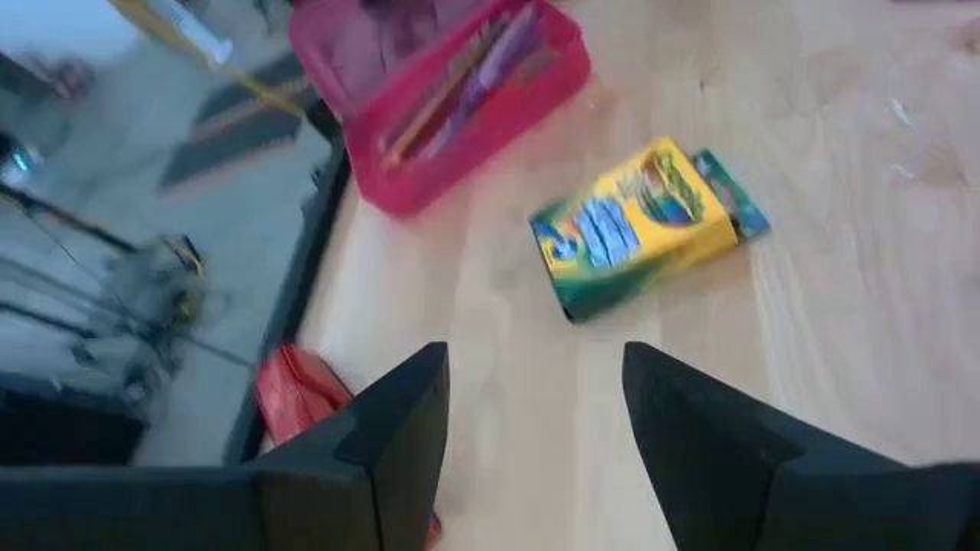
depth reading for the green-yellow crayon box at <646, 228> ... 261 millimeters
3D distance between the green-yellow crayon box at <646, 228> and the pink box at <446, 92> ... 267 millimeters
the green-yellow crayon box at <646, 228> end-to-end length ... 115 millimeters
